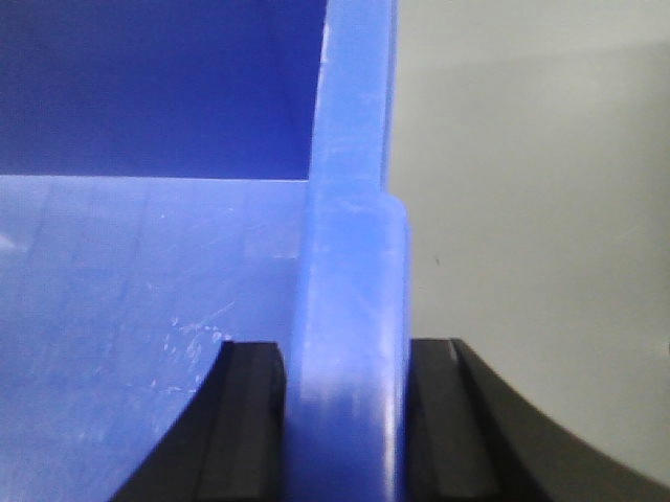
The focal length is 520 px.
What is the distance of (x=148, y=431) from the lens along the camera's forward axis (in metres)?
0.246

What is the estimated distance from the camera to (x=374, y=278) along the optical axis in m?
0.104

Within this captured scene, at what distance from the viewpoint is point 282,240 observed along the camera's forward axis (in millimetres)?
279

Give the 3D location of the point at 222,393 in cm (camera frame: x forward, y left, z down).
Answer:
(9.3, 2.0, 2.9)

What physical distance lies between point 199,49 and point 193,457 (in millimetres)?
172

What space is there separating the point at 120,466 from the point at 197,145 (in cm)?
15.8

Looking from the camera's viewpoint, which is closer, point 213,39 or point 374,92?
point 374,92

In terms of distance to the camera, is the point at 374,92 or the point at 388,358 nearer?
the point at 388,358

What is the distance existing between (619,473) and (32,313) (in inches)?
11.32

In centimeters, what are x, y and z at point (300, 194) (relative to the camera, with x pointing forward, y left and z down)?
(29.3, 1.9, -2.3)

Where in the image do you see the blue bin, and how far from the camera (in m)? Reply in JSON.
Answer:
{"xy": [136, 271], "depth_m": 0.278}

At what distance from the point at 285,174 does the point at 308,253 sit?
188 mm

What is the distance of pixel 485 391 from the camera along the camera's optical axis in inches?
3.53

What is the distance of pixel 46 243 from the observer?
11.52 inches

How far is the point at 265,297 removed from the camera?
265 millimetres

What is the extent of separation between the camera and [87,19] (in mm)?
198

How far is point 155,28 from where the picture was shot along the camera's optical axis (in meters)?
0.198

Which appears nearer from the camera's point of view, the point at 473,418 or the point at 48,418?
the point at 473,418
